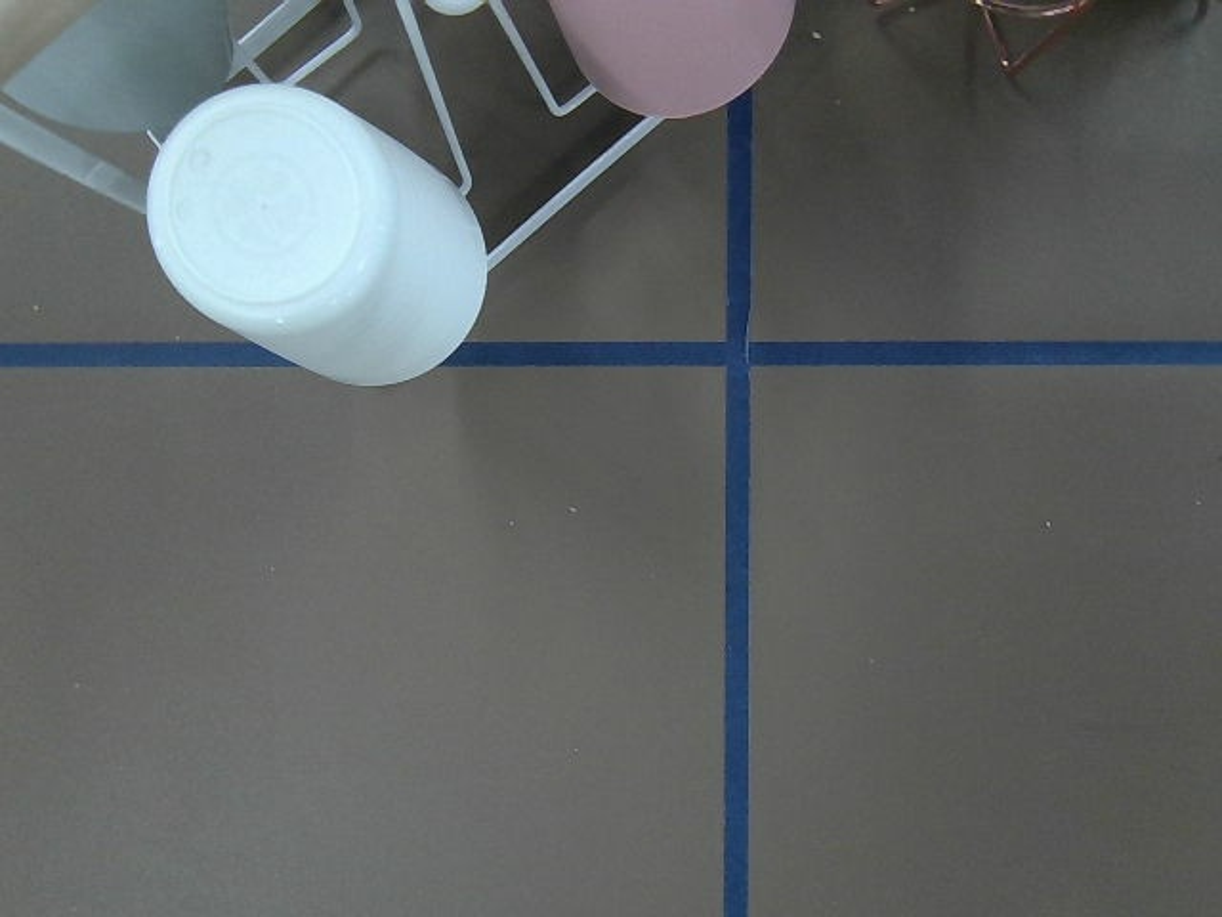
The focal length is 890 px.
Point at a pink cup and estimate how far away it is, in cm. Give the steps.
Pixel: (669, 58)
Endpoints: (575, 59), (774, 59)
Apparent size = 774 - 575 = 199 px
Physical size ≈ 6.4 cm
Depth = focal length * physical size / apparent size = 890 * 6.4 / 199 = 28.6 cm
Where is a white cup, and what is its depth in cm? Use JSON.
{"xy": [298, 224], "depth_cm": 20.2}
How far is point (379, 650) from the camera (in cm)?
36.9
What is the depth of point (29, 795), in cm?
37.5
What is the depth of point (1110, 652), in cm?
36.3
